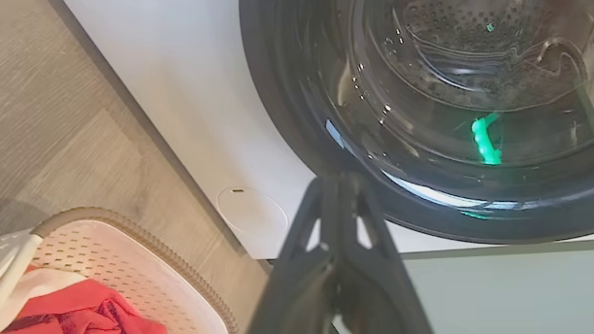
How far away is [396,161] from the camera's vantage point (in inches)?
20.48

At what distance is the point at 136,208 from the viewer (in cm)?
64.8

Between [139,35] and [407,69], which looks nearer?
[407,69]

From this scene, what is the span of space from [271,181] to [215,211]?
164mm

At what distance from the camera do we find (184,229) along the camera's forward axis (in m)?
0.725

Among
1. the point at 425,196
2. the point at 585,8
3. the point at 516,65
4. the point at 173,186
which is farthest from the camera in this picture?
the point at 173,186

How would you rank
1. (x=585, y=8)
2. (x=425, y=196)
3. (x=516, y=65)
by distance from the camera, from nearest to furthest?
(x=585, y=8)
(x=516, y=65)
(x=425, y=196)

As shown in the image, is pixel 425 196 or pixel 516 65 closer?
pixel 516 65

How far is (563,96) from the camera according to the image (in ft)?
1.446

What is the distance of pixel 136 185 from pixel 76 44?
0.192 metres

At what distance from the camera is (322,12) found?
17.11 inches

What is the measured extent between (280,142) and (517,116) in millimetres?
278

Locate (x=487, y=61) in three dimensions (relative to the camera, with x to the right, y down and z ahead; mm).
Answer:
(191, -105, 454)

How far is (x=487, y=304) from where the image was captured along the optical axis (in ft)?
2.426

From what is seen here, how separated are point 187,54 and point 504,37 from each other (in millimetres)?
341

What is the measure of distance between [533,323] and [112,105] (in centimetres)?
70.6

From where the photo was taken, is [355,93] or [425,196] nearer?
[355,93]

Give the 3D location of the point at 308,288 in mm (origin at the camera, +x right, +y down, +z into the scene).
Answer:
(2, 20, 81)

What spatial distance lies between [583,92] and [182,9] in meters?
0.415

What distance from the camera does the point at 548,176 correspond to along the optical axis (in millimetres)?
478

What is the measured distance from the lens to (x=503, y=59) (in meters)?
0.446

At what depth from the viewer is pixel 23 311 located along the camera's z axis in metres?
0.462

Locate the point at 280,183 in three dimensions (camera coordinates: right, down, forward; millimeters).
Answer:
(-20, 21, 648)
